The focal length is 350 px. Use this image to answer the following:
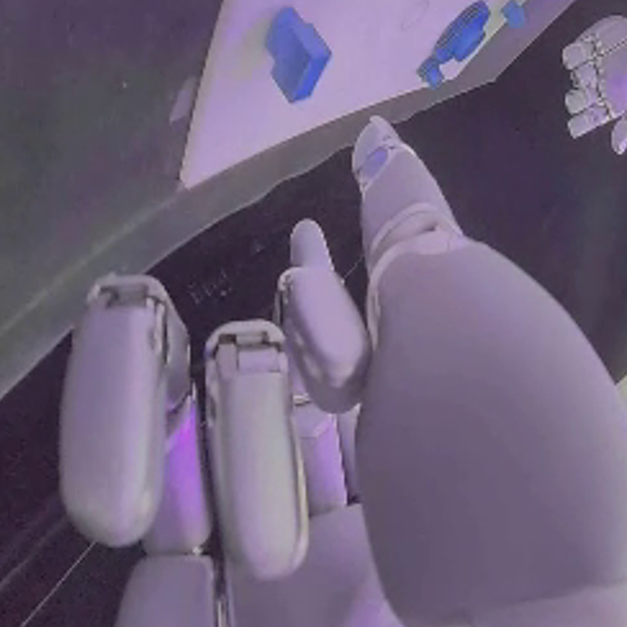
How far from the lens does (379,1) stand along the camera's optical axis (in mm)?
151

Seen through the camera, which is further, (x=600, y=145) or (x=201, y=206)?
(x=600, y=145)

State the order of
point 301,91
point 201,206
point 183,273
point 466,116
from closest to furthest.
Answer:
1. point 301,91
2. point 201,206
3. point 183,273
4. point 466,116

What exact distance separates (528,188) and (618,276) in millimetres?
434

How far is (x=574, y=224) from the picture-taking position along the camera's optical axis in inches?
35.22

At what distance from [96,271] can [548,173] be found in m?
1.152

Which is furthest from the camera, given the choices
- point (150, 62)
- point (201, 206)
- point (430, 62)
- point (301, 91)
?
point (430, 62)

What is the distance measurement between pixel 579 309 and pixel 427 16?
117.0 cm

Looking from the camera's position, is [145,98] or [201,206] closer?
[145,98]

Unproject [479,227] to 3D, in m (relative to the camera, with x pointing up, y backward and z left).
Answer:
(0.229, -1.028, -0.537)

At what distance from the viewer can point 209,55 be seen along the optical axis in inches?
4.69

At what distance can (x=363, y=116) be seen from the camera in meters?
0.297

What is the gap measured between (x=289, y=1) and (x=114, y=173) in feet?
0.294

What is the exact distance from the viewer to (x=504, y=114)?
2.878 feet

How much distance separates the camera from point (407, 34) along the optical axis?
0.680 feet

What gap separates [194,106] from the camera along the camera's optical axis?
5.47 inches

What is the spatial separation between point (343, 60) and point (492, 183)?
981 mm

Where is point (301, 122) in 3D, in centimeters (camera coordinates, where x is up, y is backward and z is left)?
(10.1, -21.9, 1.1)

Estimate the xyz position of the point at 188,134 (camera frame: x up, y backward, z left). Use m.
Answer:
(0.065, -0.152, 0.061)

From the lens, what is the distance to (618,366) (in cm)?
98.1

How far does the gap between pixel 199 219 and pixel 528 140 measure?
1.043m

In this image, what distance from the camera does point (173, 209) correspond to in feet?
0.635
